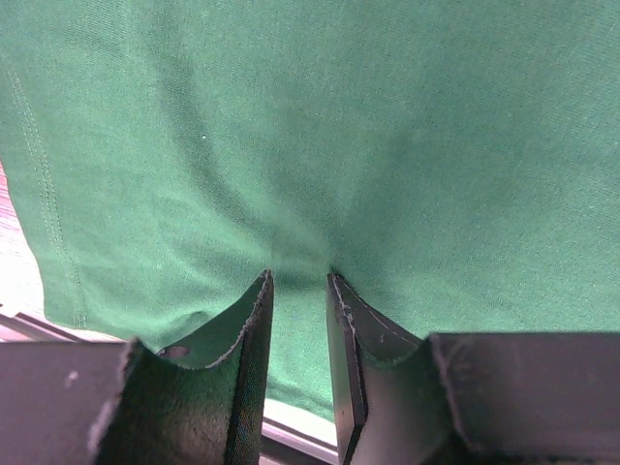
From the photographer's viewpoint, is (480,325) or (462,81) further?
(480,325)

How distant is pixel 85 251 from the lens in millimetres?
185

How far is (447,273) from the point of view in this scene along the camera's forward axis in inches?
5.20

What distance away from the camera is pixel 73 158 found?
0.160m

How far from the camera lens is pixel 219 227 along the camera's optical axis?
152 mm

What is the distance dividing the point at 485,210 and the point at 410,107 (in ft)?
0.130

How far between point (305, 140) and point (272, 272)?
57 mm

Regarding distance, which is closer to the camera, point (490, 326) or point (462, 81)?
point (462, 81)

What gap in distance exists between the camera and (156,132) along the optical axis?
5.53 inches

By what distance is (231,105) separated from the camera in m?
0.127

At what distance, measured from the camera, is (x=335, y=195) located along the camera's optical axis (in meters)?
0.131

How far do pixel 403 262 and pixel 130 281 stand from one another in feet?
0.431

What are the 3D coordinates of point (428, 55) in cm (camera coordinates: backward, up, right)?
(-10.3, 4.9, 3.2)

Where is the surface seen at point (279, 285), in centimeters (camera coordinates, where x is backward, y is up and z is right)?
(-15.8, -2.1, -1.3)

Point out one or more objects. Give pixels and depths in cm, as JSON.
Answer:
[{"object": "dark green t-shirt", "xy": [320, 127], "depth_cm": 12.2}]

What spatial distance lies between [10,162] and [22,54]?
0.177 feet

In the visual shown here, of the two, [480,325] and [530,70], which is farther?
[480,325]

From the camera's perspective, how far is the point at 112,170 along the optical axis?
15.7 cm
